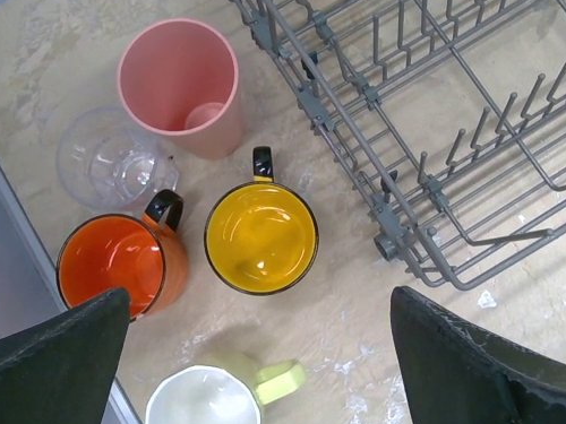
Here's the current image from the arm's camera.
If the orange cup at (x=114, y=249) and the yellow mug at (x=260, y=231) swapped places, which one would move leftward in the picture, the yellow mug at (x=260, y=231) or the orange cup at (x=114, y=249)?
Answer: the yellow mug
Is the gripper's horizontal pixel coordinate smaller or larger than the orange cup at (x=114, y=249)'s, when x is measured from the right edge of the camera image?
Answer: smaller
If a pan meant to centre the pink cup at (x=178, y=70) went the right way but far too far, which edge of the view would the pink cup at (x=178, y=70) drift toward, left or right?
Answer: right
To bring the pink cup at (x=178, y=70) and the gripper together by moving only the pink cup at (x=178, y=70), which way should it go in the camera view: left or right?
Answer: right
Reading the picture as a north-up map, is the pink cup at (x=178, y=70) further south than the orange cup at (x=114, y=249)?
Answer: no
